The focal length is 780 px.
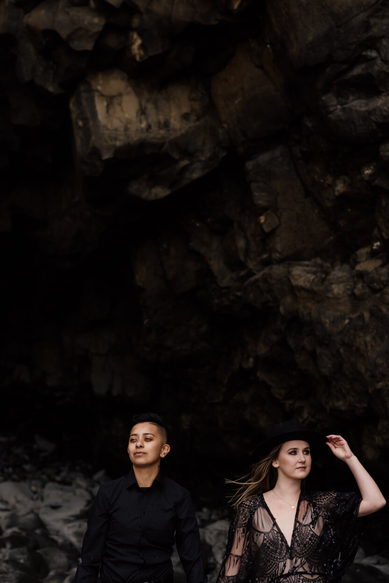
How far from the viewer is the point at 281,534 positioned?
352 centimetres

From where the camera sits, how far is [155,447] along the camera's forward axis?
3680 mm

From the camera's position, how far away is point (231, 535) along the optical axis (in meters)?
3.63

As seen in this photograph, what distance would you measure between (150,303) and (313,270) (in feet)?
8.72

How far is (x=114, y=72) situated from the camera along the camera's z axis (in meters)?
8.73

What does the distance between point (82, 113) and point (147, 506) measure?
5.96 metres

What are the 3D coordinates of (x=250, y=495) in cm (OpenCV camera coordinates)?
(28, 101, 378)

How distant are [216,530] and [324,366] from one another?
290 centimetres

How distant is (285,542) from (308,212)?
5.07 m

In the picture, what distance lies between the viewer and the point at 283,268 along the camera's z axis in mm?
8200

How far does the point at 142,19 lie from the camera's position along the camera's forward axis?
823 cm

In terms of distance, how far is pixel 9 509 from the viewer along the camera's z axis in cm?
1075

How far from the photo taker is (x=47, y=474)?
12974 millimetres

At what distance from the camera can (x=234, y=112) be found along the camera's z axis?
845 cm

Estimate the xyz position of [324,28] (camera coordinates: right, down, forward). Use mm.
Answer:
(1173, -2318, 7291)

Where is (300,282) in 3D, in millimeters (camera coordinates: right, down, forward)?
(1081, -84, 8026)

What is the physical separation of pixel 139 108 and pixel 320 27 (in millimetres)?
2235
